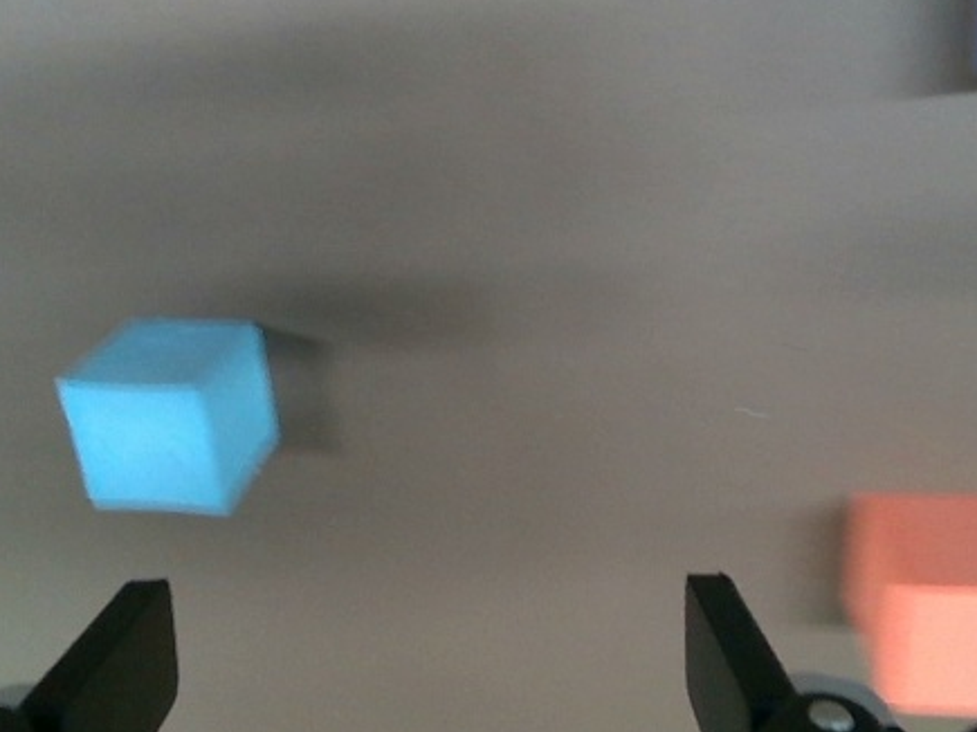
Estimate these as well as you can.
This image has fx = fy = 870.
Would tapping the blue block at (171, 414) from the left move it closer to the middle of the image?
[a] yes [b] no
[a] yes

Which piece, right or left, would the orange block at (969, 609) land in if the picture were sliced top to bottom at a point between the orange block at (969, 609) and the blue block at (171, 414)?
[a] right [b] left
[a] right

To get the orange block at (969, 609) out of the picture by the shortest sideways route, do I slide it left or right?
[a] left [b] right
[b] right

